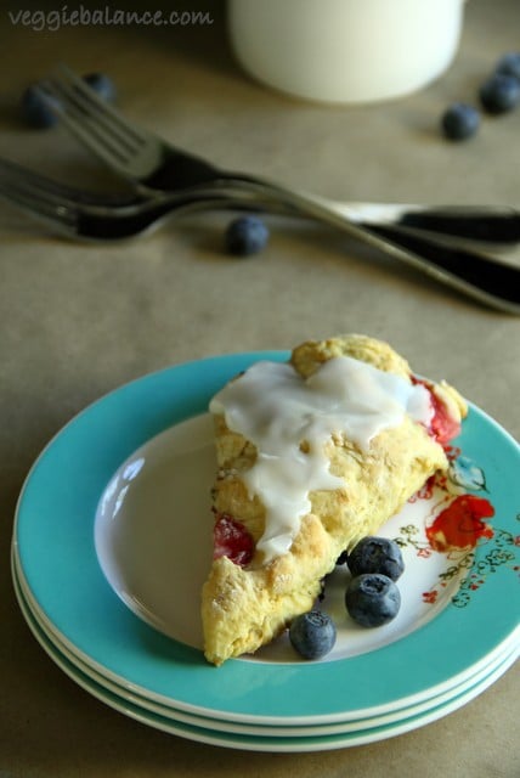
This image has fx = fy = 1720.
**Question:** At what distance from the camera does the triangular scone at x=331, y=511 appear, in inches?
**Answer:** Roughly 18.1 inches.

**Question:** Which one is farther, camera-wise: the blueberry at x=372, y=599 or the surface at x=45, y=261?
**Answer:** The surface at x=45, y=261.

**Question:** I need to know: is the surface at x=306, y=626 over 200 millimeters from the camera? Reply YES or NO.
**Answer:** YES.

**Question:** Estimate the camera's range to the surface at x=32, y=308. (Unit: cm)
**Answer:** Roughly 61.1 centimeters.

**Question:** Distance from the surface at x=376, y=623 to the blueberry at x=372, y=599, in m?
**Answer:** Roughly 0.006 meters.

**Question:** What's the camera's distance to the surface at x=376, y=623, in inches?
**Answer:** Roughly 17.4 inches.

